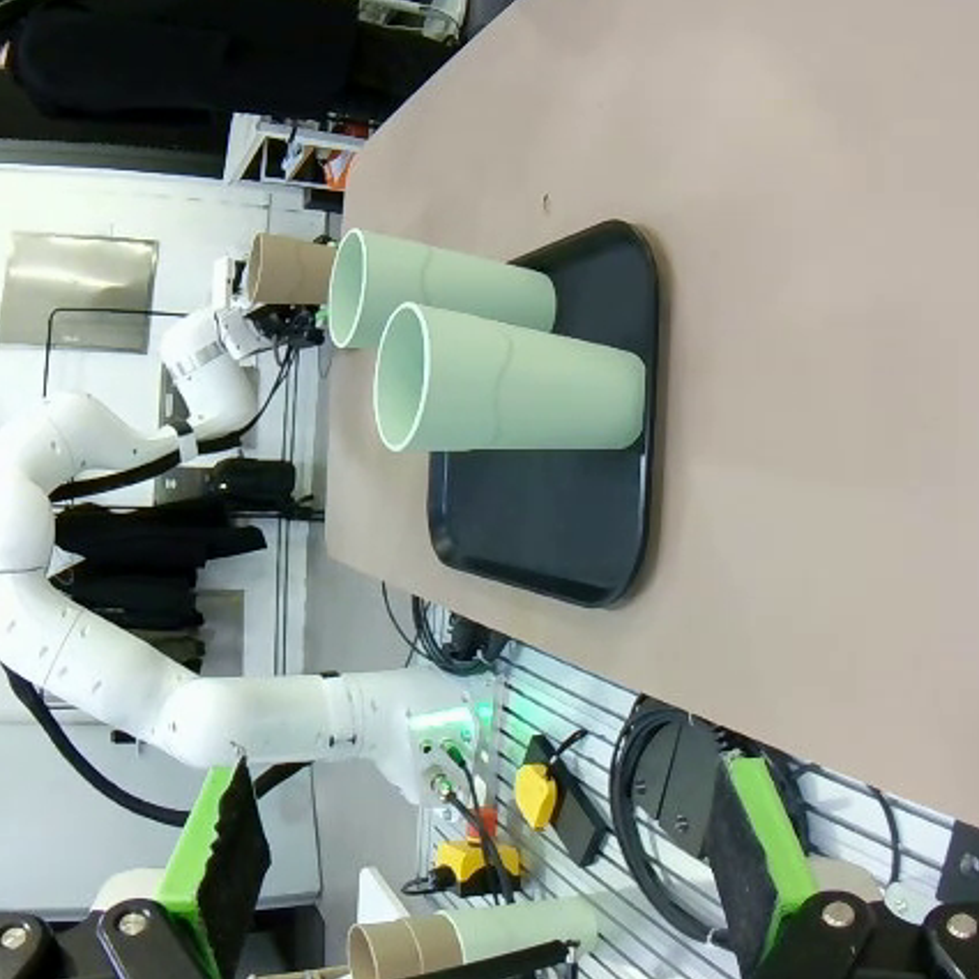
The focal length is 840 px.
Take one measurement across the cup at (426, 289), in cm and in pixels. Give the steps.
Actual size ≈ 17.1 cm
Opposite edges: (330, 289), (553, 289)
Apparent size = 553 − 330 = 223 px
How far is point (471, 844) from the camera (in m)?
0.965
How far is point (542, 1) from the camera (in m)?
0.635
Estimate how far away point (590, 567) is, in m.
0.579
